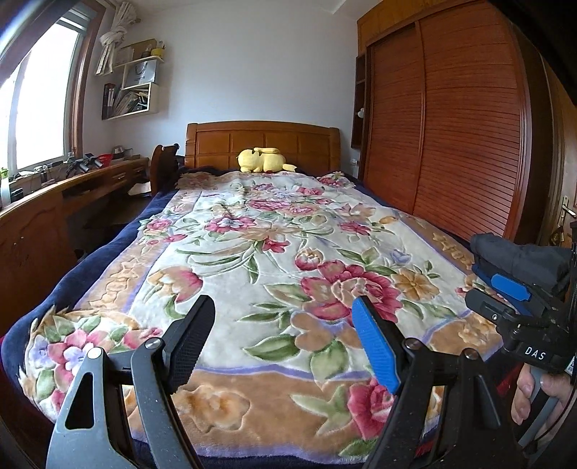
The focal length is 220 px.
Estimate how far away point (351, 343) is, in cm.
38.6
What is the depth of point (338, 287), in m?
0.548
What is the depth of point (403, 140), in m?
1.147
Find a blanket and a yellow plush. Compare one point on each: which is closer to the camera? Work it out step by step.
Blanket: pixel (283, 251), depth ≈ 67.4 cm
Yellow plush: pixel (257, 160), depth ≈ 160.0 cm
Compare the depths: 67.4 < 160.0
Answer: blanket
